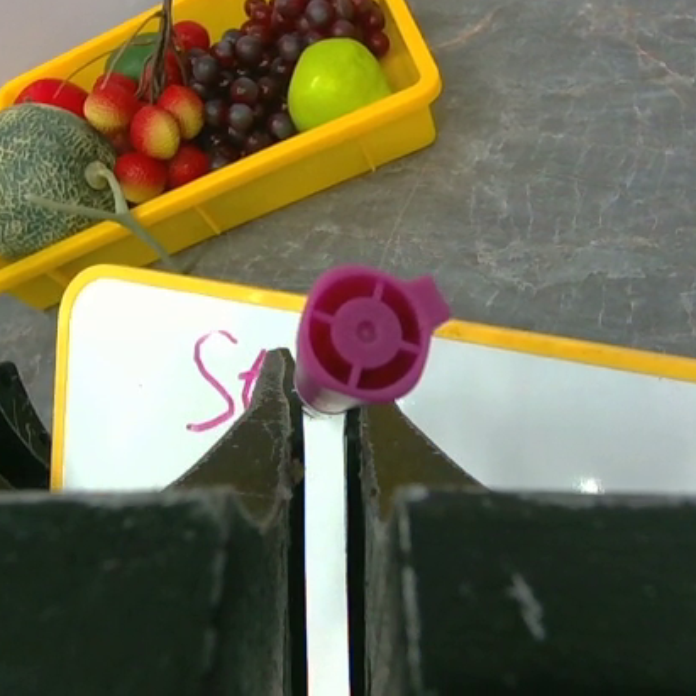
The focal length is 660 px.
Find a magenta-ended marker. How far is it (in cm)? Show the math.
Pixel: (368, 322)
Edge pixels: (299, 333), (426, 352)
Apparent span = sqrt((426 - 299)^2 + (352 - 333)^2) = 128 px
Physical span ≈ 1.6 cm
Distance = focal length * physical span / apparent span = 660 * 1.6 / 128 = 8.2 cm
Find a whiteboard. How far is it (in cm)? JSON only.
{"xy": [534, 412], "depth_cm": 18.7}
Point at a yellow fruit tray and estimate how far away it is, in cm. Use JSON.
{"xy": [386, 129], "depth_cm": 44.6}
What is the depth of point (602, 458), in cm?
18.0
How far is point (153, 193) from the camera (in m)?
0.493
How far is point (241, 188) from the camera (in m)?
0.462
